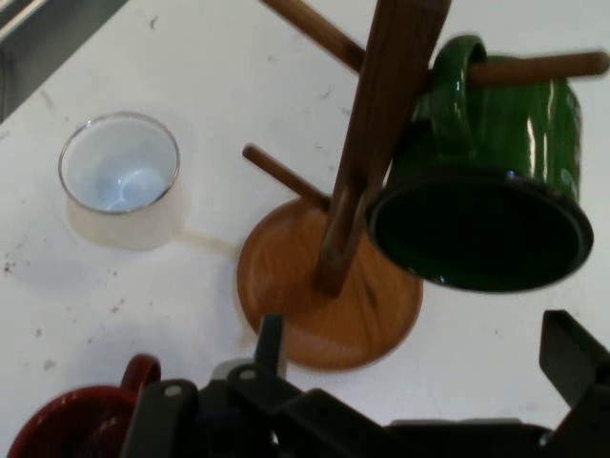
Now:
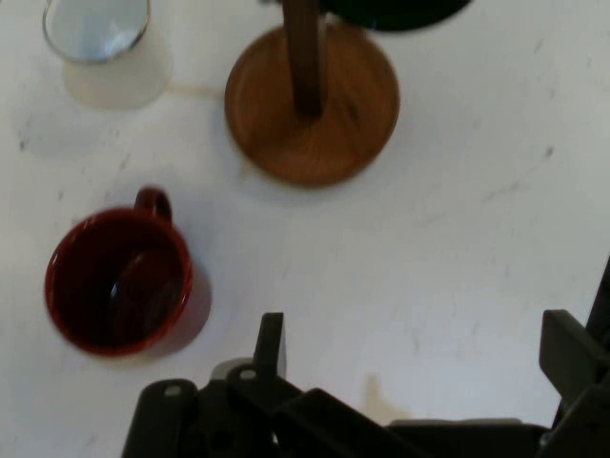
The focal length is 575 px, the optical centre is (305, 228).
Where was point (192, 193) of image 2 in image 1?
[184, 355]
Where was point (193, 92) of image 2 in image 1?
[206, 241]
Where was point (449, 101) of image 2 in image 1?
[470, 301]
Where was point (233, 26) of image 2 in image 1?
[259, 180]
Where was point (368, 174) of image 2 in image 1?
[378, 366]
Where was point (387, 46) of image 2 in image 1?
hidden
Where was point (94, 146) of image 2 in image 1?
[87, 284]
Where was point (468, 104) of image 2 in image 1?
[490, 307]
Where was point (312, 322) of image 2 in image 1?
out of view
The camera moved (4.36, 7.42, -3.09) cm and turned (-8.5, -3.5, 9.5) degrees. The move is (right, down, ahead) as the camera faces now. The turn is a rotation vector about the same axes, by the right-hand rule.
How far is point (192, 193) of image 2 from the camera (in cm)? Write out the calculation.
Match in image 1: (184, 355)
Lens distortion: small
Corrected for the turn = (184, 355) rotated by (8.5, 3.5, -9.5) degrees = (237, 282)
Disparity in y = 282 - 193 = 89 px
Pixels from centre = 282 - 228 = 54 px
Depth = (focal length * move down - pixels from centre * move ahead) / disparity = (575 * 7.42 - 54 * (-3.09)) / 89 = (4266.5 - (-166.86)) / 89 = 4433.36 / 89 = 49.8 cm
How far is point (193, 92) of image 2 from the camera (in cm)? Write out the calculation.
Match in image 1: (206, 241)
Lens distortion: small
Corrected for the turn = (206, 241) rotated by (8.5, 3.5, -9.5) degrees = (238, 169)
Disparity in y = 169 - 92 = 77 px
Pixels from centre = 169 - 228 = -59 px
Depth = (focal length * move down - pixels from centre * move ahead) / disparity = (575 * 7.42 - (-59) * (-3.09)) / 77 = (4266.5 - 182.31) / 77 = 4084.19 / 77 = 53.0 cm
